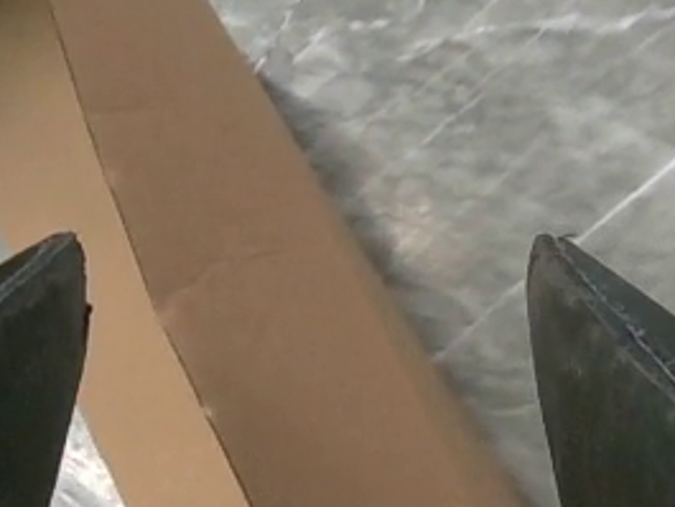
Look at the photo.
Q: checking depth order, the spot at (579, 385) or the spot at (480, 49) nearer the camera?
A: the spot at (480, 49) B: the spot at (579, 385)
A: B
Q: checking depth order, the spot at (357, 304) or the spot at (508, 34) nearer the camera?
A: the spot at (508, 34) B: the spot at (357, 304)
A: B
Q: checking depth order, the spot at (510, 194) or the spot at (154, 207) nearer the camera?
A: the spot at (154, 207) B: the spot at (510, 194)
A: A
Q: If I drew a straight line from the spot at (510, 194) to the spot at (579, 385), how long would it be?
A: 104.4 cm B: 30.9 cm C: 56.8 cm D: 191.6 cm
A: B
